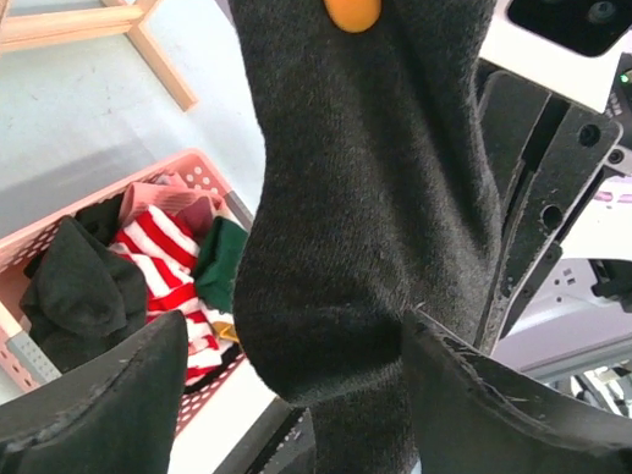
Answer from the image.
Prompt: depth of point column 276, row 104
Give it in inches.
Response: 5.5 in

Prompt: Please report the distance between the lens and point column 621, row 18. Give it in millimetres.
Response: 189 mm

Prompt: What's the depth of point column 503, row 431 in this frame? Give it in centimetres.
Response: 7.5 cm

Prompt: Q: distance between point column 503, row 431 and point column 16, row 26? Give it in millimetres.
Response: 639 mm

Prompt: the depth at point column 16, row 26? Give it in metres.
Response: 0.551 m

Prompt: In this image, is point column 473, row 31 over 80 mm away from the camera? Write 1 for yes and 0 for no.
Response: 1

